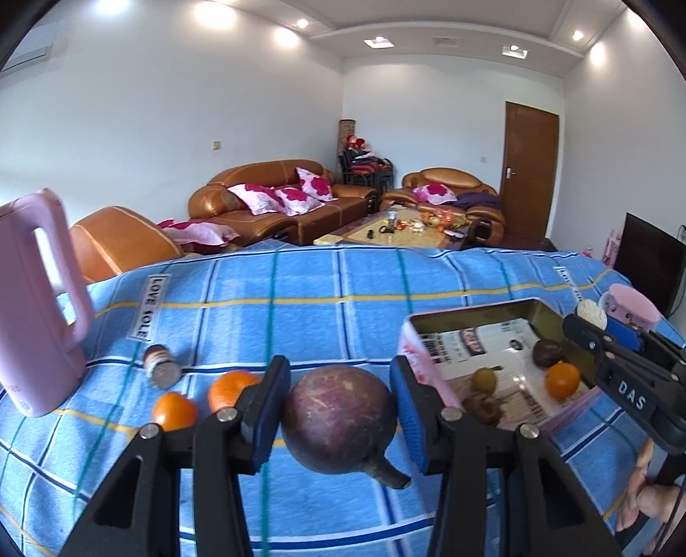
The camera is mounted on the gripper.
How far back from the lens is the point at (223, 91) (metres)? 2.02
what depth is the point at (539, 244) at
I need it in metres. 3.21
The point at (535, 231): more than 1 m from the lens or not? yes
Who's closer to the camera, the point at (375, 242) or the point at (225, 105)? point at (375, 242)
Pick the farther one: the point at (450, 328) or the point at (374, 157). point at (374, 157)
